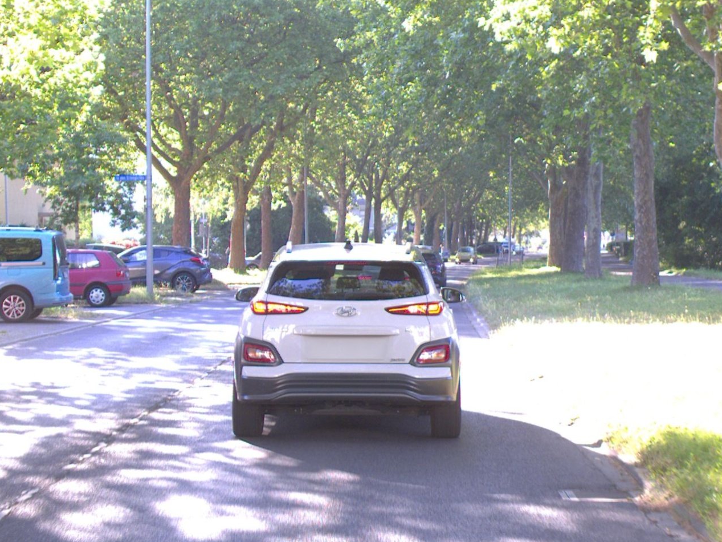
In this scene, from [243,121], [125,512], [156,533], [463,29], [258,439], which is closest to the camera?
[156,533]

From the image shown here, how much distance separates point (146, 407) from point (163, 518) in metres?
7.75

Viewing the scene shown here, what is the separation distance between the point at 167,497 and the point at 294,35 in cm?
5581

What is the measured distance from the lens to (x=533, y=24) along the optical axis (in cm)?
3748

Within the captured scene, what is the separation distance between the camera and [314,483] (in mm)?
12767

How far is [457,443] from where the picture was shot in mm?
14926

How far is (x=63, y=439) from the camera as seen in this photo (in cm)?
1572

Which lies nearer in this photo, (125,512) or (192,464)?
(125,512)

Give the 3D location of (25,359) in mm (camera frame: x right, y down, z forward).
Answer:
(-4604, 1199, 26866)

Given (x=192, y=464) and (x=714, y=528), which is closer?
(x=714, y=528)

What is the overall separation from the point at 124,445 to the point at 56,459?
103 cm

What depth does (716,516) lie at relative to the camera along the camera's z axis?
34.7 feet

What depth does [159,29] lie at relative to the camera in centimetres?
6275

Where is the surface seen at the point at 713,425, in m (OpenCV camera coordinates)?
(2.63, 1.15, 14.58)

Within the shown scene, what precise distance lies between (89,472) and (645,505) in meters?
3.92

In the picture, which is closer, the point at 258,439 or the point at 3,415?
the point at 258,439

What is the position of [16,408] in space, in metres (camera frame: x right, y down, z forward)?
(-3.29, 1.31, 18.64)

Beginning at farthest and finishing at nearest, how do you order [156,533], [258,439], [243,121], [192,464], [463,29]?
1. [243,121]
2. [463,29]
3. [258,439]
4. [192,464]
5. [156,533]

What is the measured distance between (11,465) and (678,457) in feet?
15.5

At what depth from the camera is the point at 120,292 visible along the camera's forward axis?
48094 millimetres

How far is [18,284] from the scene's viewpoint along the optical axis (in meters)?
37.9

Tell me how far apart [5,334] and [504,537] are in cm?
2347

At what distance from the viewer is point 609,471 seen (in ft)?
44.6
